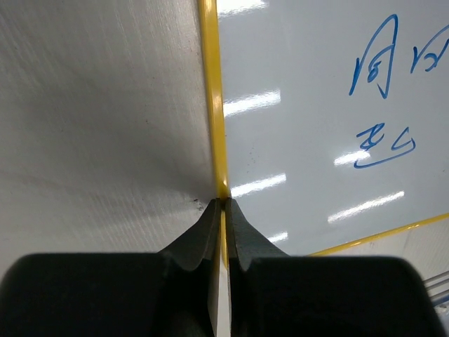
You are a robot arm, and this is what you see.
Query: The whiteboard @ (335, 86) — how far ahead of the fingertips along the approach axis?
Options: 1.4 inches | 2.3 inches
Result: 1.4 inches
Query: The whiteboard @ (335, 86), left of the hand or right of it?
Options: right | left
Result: right
